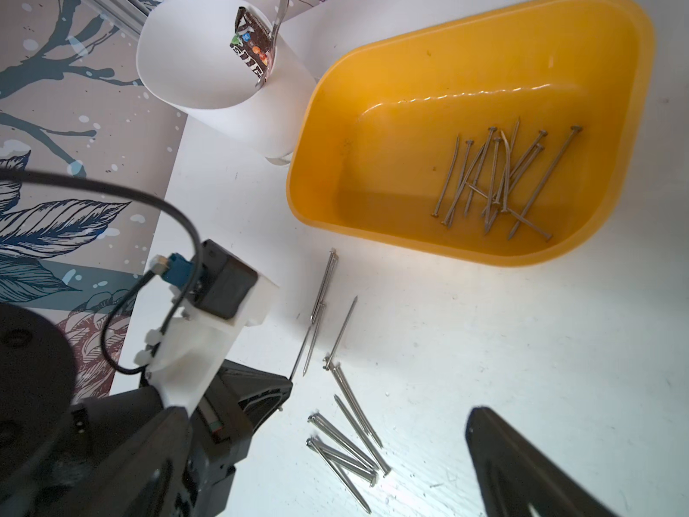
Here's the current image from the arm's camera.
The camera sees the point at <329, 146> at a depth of thirty-one centimetres.
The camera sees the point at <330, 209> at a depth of thirty-two centimetres.
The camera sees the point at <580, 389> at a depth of twenty centimetres.
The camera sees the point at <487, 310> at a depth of twenty-three centimetres.
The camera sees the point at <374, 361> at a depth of twenty-seven centimetres.
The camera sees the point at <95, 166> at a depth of fifty-two centimetres.
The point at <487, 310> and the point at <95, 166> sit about sixty-nine centimetres from each other.
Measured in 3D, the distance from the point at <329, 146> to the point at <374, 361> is twenty-one centimetres.
